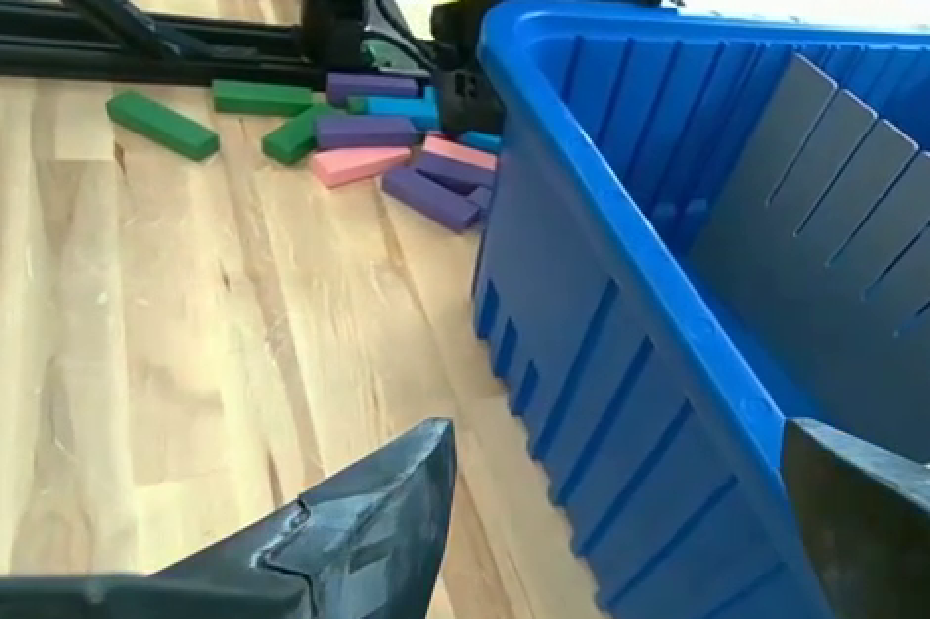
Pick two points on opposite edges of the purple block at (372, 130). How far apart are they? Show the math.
Physical size ≈ 7.5 cm
Edge pixels: (317, 133), (414, 128)
Size in pixels = √((414 - 317)² + (133 - 128)²) = 97 px
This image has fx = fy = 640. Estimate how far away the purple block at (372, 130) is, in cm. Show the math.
Depth = focal length · physical size / size in pixels = 640 · 7.5 / 97 = 49.5 cm
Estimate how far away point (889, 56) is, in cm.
43.9
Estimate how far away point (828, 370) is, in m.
0.46
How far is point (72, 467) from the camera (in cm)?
30.8
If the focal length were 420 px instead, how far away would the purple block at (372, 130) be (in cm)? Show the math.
Depth = focal length · physical size / size in pixels = 420 · 7.5 / 97 = 32.5 cm
